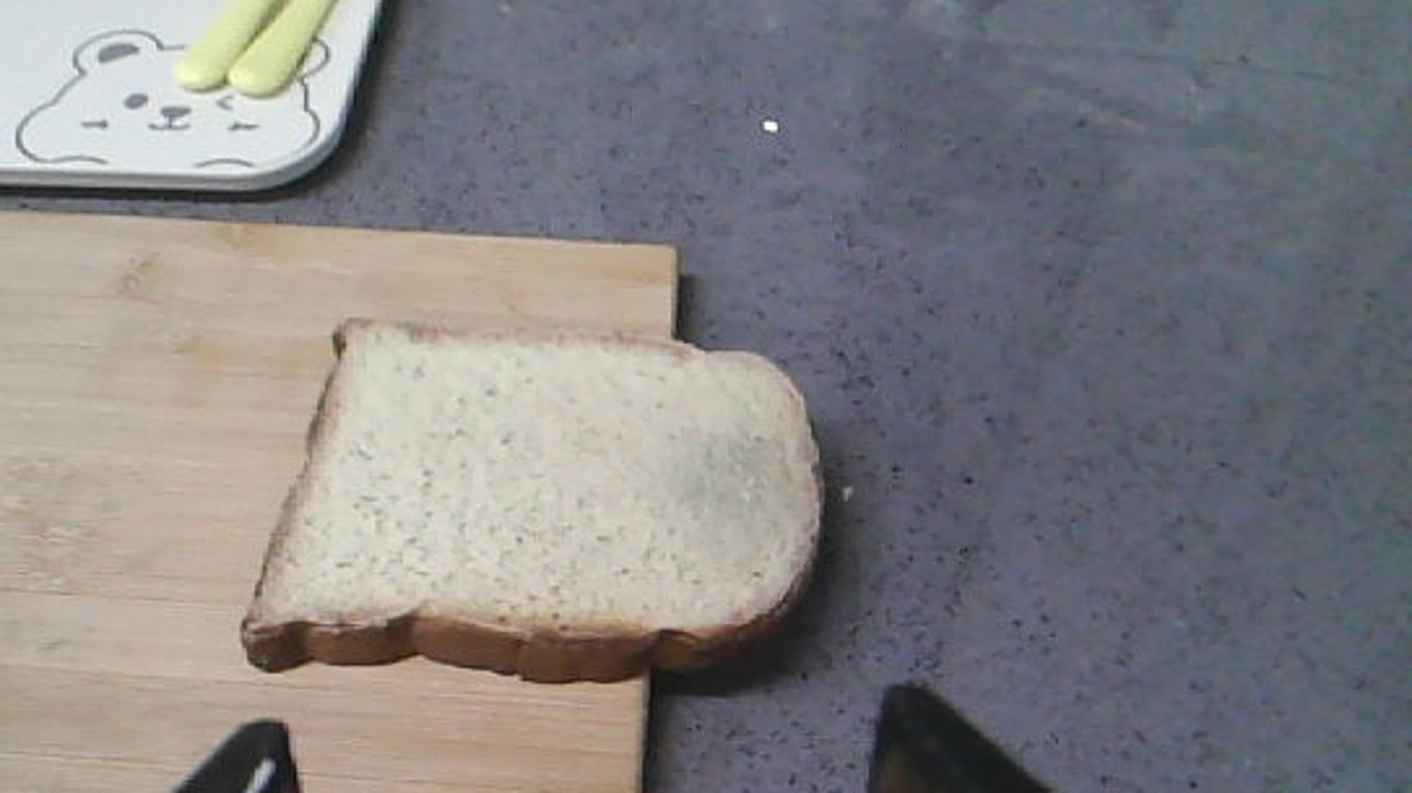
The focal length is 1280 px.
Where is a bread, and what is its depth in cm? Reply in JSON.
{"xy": [531, 505], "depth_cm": 32.5}
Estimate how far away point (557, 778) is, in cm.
29.4
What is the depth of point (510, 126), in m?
0.49
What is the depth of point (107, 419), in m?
0.37
